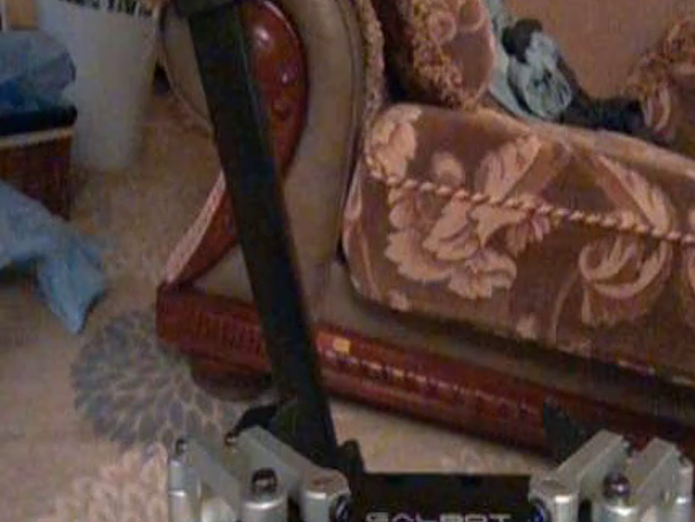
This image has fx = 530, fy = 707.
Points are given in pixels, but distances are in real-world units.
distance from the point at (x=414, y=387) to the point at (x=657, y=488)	0.79 m
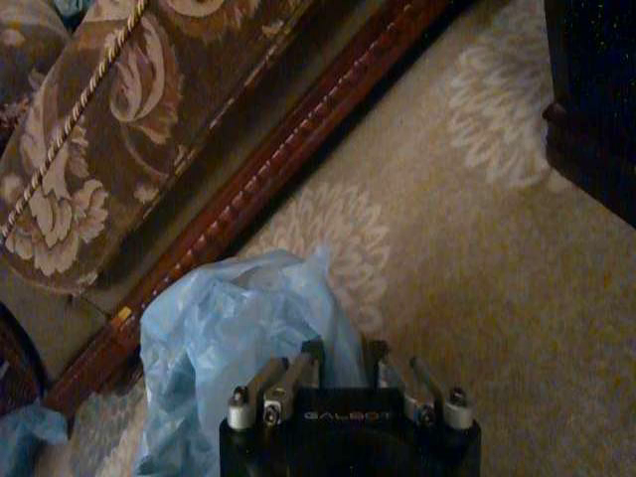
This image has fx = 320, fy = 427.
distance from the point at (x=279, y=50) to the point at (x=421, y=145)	0.30 m
